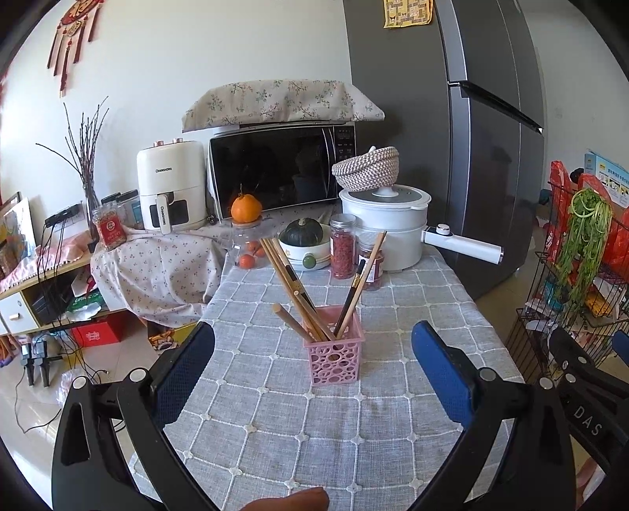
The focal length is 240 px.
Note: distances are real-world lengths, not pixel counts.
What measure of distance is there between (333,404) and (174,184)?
0.704m

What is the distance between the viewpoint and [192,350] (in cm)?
8.4

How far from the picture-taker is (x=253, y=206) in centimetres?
59.3

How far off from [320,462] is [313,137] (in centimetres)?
75.9

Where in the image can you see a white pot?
[387, 228]

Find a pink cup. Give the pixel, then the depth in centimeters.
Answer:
(334, 356), 30.4 centimeters

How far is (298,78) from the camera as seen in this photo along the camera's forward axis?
836mm

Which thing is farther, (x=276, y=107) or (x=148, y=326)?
(x=148, y=326)

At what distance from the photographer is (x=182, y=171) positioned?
62.8 centimetres

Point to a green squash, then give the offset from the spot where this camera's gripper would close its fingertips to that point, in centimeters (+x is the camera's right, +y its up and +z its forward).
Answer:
(304,233), offset (-2.5, 9.6, 48.1)

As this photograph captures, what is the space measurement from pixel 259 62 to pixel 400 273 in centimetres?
98.4

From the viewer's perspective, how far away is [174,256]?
2.141 ft

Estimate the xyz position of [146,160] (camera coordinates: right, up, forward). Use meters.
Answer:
(-0.515, 0.295, 0.567)

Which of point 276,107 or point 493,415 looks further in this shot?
point 276,107

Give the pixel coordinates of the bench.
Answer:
(393, 432)

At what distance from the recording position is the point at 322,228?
64.7cm

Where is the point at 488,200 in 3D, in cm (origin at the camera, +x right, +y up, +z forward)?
(56.2, 18.4, 61.9)

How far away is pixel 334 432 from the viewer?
25.5 cm

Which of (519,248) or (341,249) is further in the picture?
(519,248)

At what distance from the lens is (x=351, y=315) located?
328 millimetres

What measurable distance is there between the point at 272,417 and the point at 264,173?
24.10 inches
